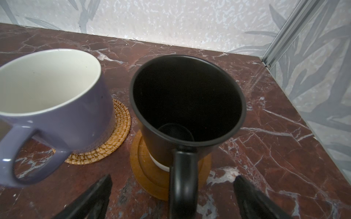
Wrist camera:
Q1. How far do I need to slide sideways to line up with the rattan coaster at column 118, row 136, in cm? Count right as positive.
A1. -7.4

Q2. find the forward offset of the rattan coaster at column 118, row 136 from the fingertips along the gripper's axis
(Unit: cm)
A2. 8.3

